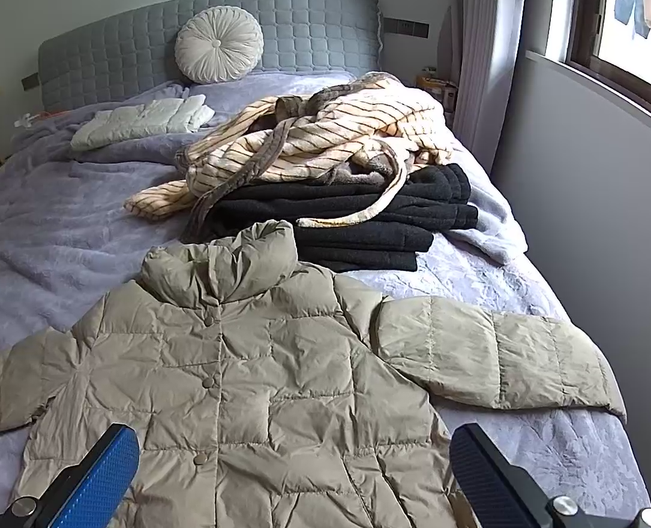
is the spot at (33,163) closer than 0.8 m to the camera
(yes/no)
no
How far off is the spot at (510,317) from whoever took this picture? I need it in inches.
20.6 in
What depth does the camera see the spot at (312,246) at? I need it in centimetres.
65.4 cm
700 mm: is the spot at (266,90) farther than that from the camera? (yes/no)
yes
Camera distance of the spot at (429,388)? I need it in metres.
0.443 m
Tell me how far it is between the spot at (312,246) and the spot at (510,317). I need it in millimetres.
357 mm
